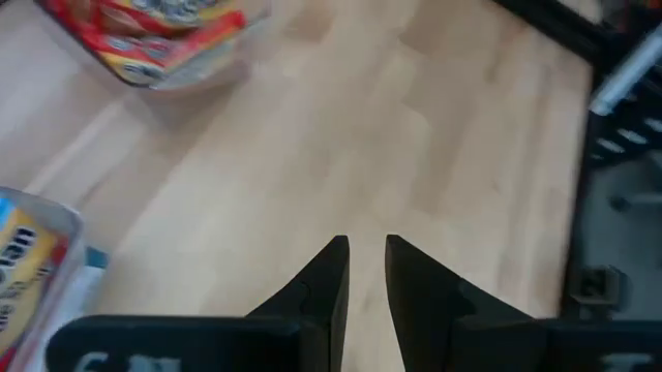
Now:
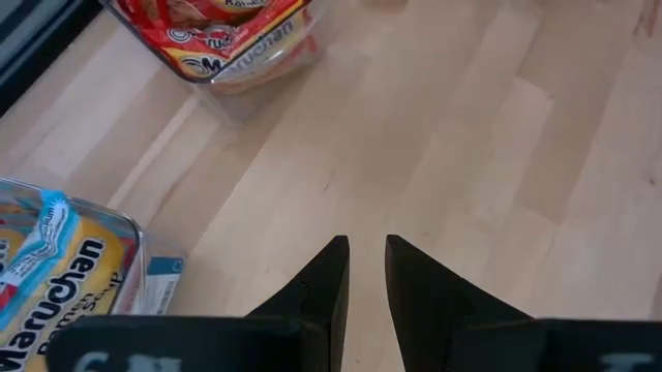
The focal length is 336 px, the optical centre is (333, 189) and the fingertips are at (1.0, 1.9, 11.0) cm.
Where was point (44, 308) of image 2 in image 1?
out of view
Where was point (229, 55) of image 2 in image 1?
[167, 65]
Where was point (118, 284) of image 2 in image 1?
[48, 274]
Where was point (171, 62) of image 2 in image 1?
[109, 65]
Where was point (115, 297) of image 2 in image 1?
[46, 287]
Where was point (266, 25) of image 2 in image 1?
[205, 44]
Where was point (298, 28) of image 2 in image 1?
[231, 48]
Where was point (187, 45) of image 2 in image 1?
[126, 52]
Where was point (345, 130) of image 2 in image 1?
[269, 141]
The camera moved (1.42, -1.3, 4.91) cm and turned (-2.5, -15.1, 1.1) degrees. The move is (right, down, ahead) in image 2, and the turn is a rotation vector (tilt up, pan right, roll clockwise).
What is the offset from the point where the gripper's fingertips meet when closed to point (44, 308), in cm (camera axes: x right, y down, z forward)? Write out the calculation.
Match in image 1: out of view, so can't triangulate
Estimated depth ≈ 18.2 cm
Right of the camera ≈ -15.9 cm
Down from the camera ≈ 6.5 cm
Offset = (right, down, depth) - fingertips = (-15.9, 6.5, 18.2) - (1.0, 1.9, 11.0) = (-16.9, 4.6, 7.2) cm
Between the fingers? no
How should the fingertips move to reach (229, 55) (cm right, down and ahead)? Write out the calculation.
Match in image 1: (167, 65)
Lens distortion: small
Corrected for the turn = (167, 65) rotated by (2.5, 15.1, -1.1) degrees = (263, 62)
Disparity in x = 263 - 229 = 34 px
Pixels from centre = 263 - 333 = -70 px
Depth = (focal length × move right - pixels from centre × move ahead) / disparity = (336 × 1.42 - (-70) × 4.91) / 34 = (477.12 - (-343.7)) / 34 = 820.82 / 34 = 24.1 cm
Right of the camera ≈ -7.6 cm
Down from the camera ≈ -9.7 cm
Offset = (right, down, depth) - fingertips = (-7.6, -9.7, 24.1) - (1.0, 1.9, 11.0) = (-8.6, -11.6, 13.1) cm
Between the fingers? no
